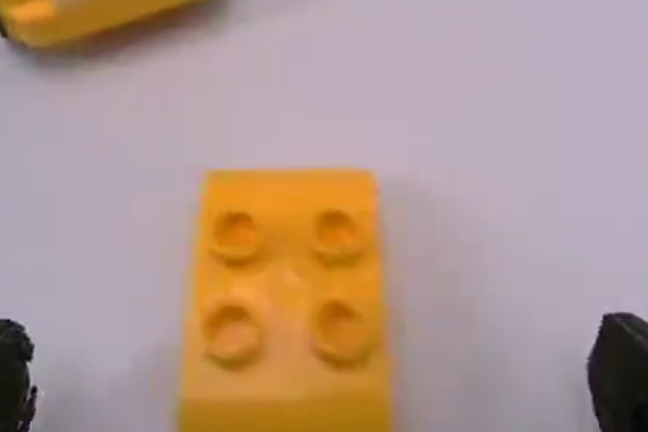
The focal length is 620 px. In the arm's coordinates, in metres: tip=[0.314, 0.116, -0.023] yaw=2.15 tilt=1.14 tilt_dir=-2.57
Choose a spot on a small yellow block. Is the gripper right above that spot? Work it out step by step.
Small yellow block: at (286, 294)
Spot straight below the gripper: (313, 352)
Gap right in the picture ≈ -0.004 m
Gap up in the picture ≈ 0.006 m
Picture right, in the arm's axes = (cos(yaw), sin(yaw)) = (cos(2.15), sin(2.15)) = (-0.547, 0.837)
Picture up, in the arm's axes = (-sin(yaw), cos(yaw)) = (-0.837, -0.547)
Move = gap right × picture right + gap up × picture up = -0.004 × (-0.547, 0.837) + 0.006 × (-0.837, -0.547) = (-0.003, -0.007) m
Target = tip + move = (0.314, 0.116) + (-0.003, -0.007) = (0.311, 0.109) m
Distance to move = √((-0.003)² + (-0.007)²) = 0.008 m
Lined up (within 0.02 m)? 0.008 < 0.02, so yes
